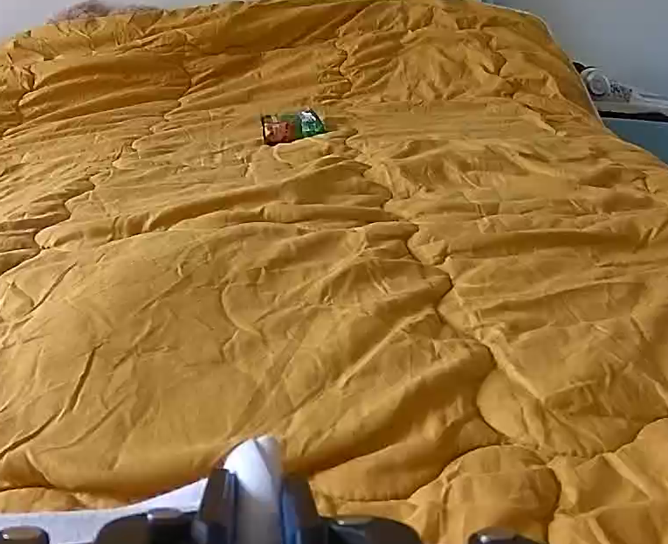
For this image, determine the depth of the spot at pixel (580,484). 26.3cm
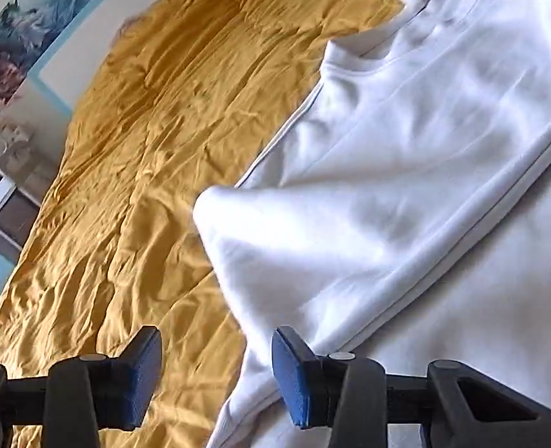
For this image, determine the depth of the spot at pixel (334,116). 34.7cm
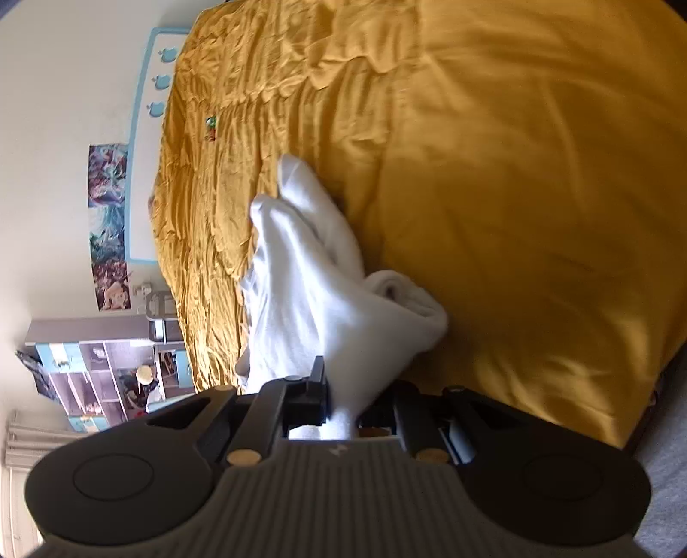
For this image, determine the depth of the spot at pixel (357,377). 9.8cm
